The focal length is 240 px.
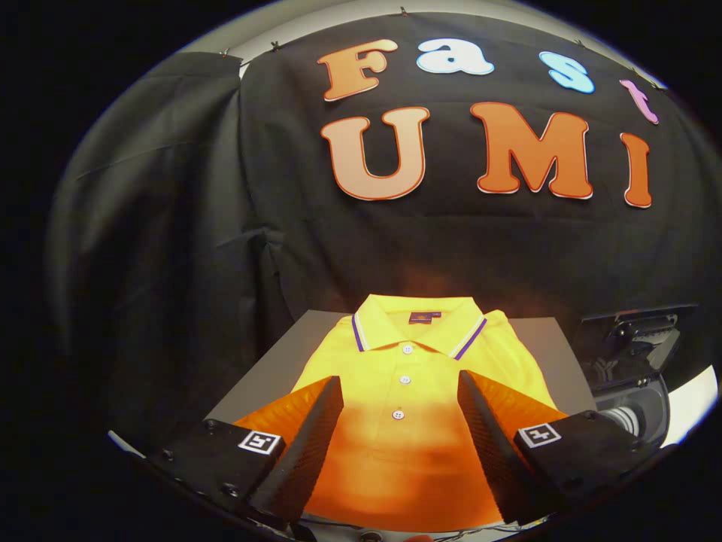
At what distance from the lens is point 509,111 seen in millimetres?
432

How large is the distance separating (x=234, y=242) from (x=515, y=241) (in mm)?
889

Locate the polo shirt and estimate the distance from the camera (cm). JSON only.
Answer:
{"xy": [402, 391], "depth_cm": 21.6}

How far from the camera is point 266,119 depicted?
661mm

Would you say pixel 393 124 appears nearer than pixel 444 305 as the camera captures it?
No

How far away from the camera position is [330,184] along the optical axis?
0.72m

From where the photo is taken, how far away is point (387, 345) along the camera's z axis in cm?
29.2

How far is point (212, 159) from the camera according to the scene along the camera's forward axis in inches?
23.93

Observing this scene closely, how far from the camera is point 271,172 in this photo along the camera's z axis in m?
0.74

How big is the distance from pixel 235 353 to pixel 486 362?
0.86m

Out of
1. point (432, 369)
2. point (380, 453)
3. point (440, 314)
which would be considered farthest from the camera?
point (440, 314)

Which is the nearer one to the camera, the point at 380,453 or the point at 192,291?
the point at 380,453

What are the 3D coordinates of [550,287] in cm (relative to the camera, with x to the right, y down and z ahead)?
(59.8, 6.1, 59.8)

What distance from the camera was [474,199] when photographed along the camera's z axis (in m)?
0.59

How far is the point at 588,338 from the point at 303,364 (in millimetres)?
1018

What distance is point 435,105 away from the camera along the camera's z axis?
1.660 feet

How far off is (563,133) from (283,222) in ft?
3.22

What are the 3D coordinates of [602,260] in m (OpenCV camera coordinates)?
(0.774, -0.045, 0.487)

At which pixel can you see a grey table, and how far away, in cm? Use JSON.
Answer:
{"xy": [263, 373], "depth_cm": 30.4}

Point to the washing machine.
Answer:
(635, 376)
